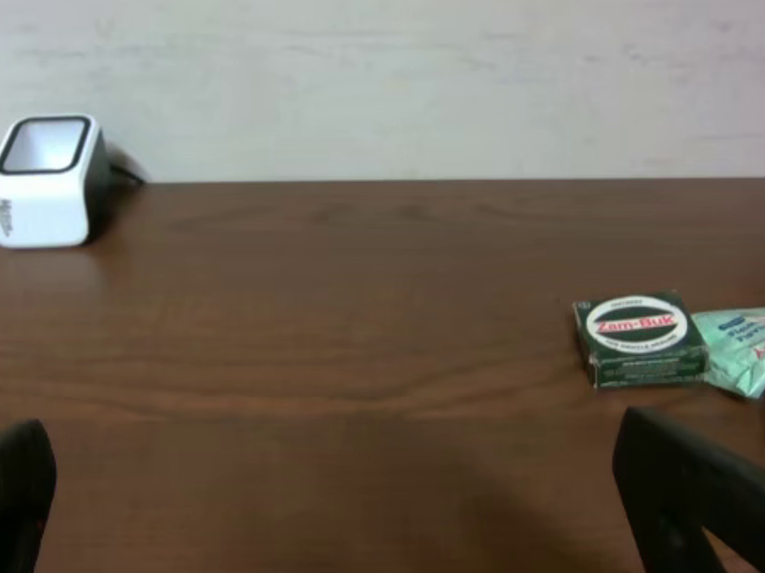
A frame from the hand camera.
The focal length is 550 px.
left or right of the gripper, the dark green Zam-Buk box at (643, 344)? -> right
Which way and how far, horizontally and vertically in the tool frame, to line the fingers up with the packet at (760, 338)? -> right: 27.0 centimeters, down: 11.1 centimeters
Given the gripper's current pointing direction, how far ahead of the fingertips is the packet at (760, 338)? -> roughly 22.0 centimeters
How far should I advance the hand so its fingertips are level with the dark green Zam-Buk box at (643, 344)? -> roughly 21.3 centimeters
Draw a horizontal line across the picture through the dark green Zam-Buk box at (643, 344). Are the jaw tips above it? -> no
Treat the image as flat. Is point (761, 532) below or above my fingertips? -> below
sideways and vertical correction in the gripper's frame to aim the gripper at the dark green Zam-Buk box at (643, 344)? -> right: 19.3 centimeters, down: 11.2 centimeters
